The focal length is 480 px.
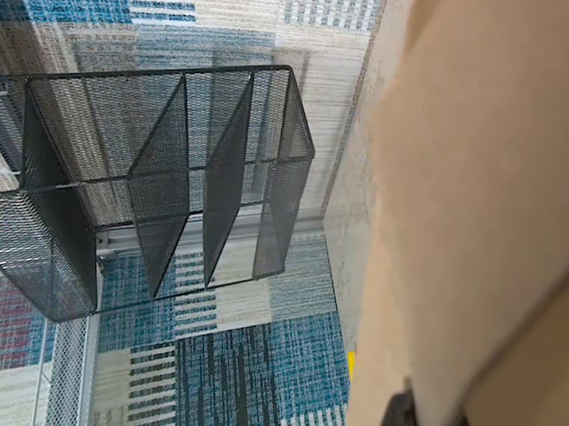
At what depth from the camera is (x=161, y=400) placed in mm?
829

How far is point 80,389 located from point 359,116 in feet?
1.73

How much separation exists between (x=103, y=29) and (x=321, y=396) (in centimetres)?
58.5

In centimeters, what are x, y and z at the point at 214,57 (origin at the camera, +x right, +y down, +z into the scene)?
(-7.6, -17.3, 60.0)

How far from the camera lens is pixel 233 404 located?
826 mm

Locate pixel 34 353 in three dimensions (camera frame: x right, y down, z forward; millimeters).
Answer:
(-333, 180, 855)

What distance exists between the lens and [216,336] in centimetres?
87.0

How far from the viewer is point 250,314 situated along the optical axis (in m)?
0.89

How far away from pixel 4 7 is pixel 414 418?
56.3 cm

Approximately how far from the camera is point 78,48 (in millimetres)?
578

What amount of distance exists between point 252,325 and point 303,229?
0.593ft

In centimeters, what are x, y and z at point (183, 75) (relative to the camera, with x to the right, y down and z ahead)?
(-10.1, -14.1, 56.3)

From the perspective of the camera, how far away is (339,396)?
83.2cm

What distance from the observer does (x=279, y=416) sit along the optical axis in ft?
2.69

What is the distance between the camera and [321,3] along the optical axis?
53.3 centimetres

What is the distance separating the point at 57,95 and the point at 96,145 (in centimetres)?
11.0

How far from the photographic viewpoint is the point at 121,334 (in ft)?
2.85

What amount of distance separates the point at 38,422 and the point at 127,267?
0.22 metres
